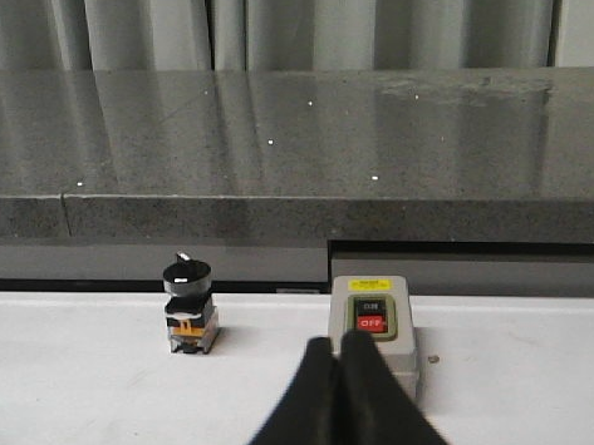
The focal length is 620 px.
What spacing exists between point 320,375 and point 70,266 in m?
0.531

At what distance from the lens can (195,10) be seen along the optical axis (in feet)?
3.480

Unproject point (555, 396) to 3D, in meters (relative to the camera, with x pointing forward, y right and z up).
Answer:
(0.414, 0.175, -0.118)

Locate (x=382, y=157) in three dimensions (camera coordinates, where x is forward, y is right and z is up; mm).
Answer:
(603, 84, 64)

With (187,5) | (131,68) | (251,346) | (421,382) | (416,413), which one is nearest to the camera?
(416,413)

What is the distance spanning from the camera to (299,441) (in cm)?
7.7

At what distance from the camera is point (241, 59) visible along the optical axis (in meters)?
1.097

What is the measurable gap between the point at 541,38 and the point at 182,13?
0.617 m

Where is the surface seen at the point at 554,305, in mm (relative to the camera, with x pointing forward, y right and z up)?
(514, 218, -70)

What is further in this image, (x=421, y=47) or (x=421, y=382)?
(x=421, y=47)

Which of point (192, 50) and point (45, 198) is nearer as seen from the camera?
point (45, 198)

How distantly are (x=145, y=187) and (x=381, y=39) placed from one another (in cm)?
67.4

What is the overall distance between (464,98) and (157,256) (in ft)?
1.600

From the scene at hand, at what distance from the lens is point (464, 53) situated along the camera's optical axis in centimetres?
107.1

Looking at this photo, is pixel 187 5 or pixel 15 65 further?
pixel 15 65

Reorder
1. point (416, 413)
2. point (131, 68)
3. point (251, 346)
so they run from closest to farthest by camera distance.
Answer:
point (416, 413), point (251, 346), point (131, 68)

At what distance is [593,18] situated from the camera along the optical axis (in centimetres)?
100.9

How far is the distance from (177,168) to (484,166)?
28.8cm

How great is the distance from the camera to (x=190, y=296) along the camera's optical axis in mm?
462

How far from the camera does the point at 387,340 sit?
39.7 cm

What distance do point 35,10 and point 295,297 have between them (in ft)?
2.854

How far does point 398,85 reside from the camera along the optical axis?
93.4cm

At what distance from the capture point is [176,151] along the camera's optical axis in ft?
2.125
